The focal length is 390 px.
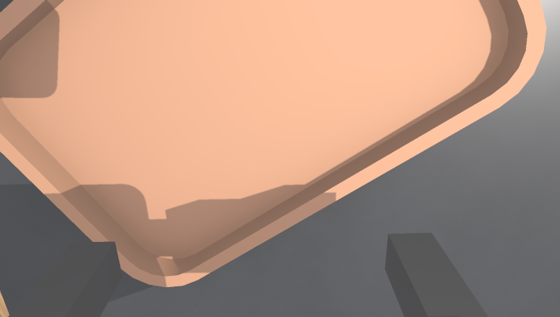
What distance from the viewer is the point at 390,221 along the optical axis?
19.4cm

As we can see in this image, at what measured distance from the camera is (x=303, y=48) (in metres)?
0.16

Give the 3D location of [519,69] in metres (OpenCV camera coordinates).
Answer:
(0.091, -0.034, 0.148)

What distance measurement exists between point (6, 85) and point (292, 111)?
4.88 inches

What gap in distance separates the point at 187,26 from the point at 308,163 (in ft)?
0.26

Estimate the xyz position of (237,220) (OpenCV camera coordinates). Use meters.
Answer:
(-0.021, 0.031, 0.192)

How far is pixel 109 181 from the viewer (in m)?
0.18

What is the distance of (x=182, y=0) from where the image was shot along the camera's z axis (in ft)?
0.50

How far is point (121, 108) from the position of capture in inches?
6.74

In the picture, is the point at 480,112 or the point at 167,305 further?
the point at 167,305

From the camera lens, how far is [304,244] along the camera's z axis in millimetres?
200

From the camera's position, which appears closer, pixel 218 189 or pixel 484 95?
pixel 484 95

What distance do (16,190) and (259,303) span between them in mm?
137

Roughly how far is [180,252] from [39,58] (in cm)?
10.9

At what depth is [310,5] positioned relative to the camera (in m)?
0.15

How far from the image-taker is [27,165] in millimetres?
168
